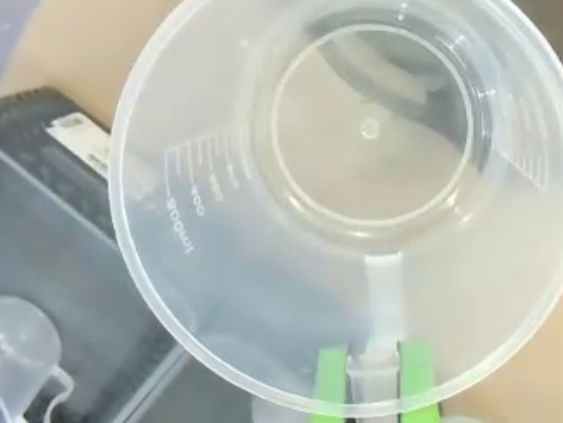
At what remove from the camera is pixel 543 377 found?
48.5 cm

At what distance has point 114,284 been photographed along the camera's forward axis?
51.9 cm

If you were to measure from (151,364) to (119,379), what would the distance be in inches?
2.87

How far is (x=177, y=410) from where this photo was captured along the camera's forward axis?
0.563m

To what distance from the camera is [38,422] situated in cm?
49.3

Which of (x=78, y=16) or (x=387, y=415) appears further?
(x=78, y=16)

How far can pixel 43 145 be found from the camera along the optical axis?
391 millimetres

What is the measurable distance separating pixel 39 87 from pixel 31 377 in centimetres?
24.6

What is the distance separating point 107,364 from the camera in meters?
0.553

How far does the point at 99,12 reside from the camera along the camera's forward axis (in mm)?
435

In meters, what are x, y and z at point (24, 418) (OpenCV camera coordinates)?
(-0.224, 0.177, 0.482)

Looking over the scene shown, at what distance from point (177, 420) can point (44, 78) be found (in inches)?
13.22

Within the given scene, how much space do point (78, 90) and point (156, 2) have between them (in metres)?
0.096

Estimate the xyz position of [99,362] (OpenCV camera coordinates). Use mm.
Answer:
(-174, 142, 555)

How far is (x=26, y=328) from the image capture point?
1.684 ft

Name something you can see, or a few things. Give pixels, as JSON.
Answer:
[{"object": "measuring beaker", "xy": [355, 140]}]
